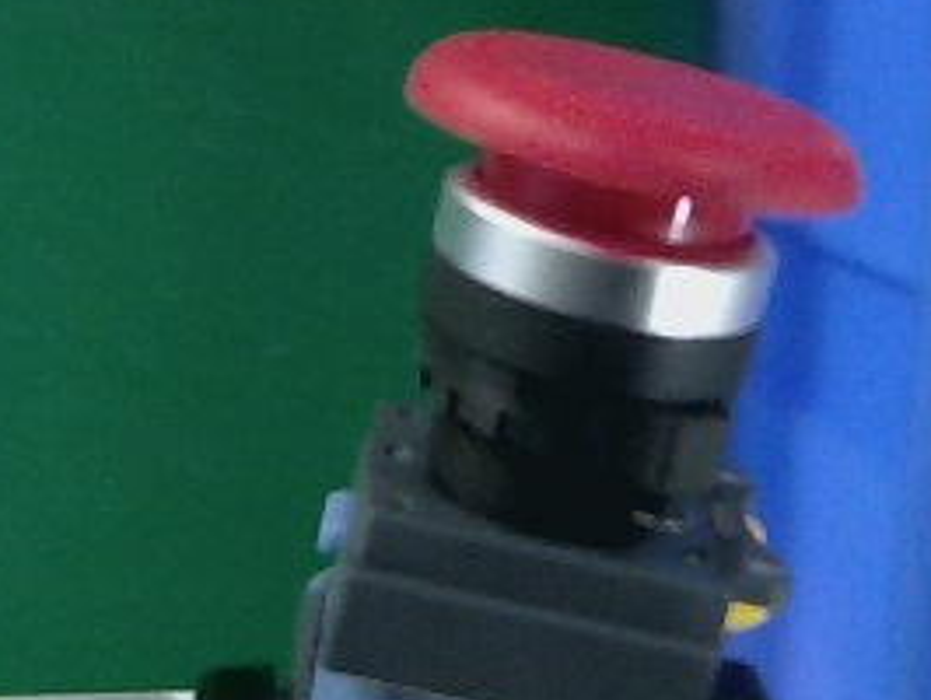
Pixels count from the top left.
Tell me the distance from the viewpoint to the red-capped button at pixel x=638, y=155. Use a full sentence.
The range from the camera to the red-capped button at pixel x=638, y=155 is 13.9 cm.

